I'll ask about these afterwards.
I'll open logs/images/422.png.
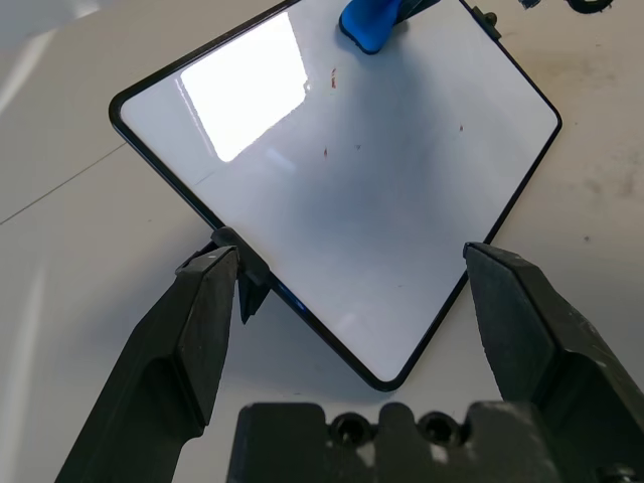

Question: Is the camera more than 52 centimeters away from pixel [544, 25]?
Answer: no

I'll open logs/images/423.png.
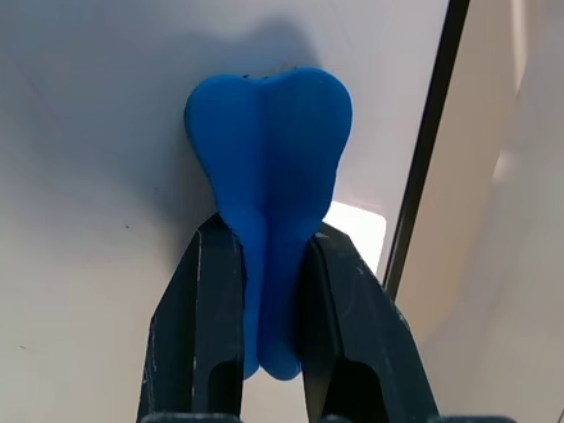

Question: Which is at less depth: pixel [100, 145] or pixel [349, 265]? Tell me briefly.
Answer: Pixel [349, 265] sits closer.

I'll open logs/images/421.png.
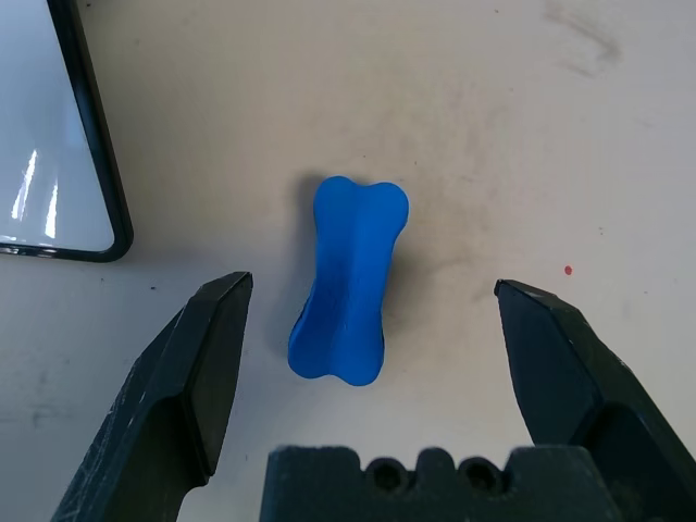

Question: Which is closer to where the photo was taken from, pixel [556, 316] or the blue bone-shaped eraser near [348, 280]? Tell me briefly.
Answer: Pixel [556, 316] is the nearer one.

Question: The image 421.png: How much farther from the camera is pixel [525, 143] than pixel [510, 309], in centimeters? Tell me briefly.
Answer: Looks like 5.1 centimeters.

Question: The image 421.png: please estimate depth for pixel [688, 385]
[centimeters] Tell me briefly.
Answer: Maybe 17.4 centimeters.

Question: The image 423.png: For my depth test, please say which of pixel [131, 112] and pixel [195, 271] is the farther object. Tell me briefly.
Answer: Pixel [131, 112] sits farther back.

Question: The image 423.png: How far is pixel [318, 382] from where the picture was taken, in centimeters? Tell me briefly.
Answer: That's 9.4 centimeters.

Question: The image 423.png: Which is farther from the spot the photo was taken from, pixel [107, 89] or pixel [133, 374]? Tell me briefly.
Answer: That would be pixel [133, 374].

